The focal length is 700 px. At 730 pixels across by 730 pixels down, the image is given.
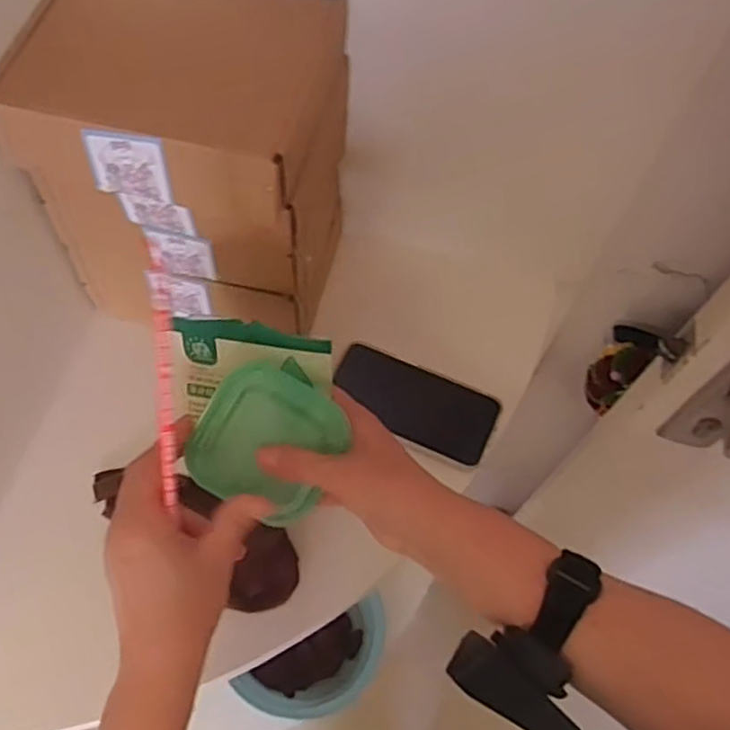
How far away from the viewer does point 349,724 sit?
4.372ft

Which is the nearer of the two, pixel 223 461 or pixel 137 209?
pixel 223 461

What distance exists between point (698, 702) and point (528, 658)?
83mm

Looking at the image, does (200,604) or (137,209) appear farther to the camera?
(137,209)

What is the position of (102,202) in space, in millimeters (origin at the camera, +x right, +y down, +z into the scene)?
(-211, -130, 550)

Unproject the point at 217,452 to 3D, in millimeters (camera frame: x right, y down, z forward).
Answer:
(-95, 56, 444)

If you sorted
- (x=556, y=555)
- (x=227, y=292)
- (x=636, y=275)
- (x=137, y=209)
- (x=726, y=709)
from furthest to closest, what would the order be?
1. (x=636, y=275)
2. (x=227, y=292)
3. (x=137, y=209)
4. (x=556, y=555)
5. (x=726, y=709)

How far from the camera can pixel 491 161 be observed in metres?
0.666

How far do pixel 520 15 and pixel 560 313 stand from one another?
0.283 metres

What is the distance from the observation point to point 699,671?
0.371 meters

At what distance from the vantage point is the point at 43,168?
49.5 cm

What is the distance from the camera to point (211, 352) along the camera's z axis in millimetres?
466

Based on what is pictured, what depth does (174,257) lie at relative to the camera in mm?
534

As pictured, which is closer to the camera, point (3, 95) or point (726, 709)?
point (726, 709)

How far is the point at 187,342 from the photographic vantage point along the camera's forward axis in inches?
18.31

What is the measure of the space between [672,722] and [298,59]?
1.433 feet

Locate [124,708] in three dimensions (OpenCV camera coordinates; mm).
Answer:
(-128, 182, 365)

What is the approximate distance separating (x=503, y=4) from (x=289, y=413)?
40.1 centimetres

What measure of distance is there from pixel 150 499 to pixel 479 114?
459 mm

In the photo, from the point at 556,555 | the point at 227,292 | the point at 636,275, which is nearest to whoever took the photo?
the point at 556,555

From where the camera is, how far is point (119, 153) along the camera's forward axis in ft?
1.425

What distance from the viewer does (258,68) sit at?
455 millimetres

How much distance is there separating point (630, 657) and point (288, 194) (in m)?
0.332
